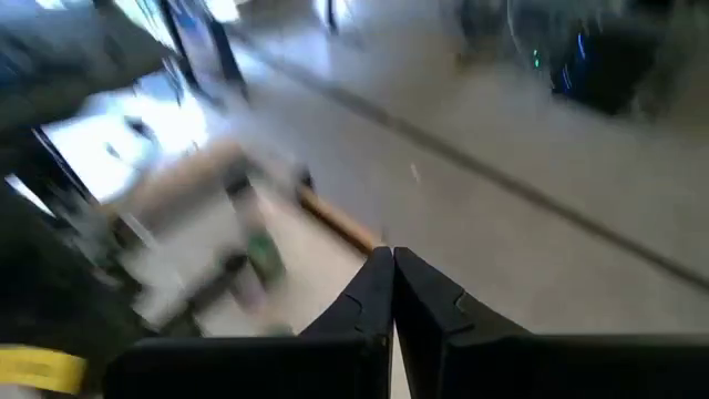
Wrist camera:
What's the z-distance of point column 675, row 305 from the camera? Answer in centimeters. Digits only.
149.3
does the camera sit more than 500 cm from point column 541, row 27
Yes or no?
no
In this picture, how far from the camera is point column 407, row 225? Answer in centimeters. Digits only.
176.4
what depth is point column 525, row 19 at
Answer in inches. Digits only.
104.7
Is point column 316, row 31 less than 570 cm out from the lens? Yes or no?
yes
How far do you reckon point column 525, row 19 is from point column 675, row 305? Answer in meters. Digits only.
2.132
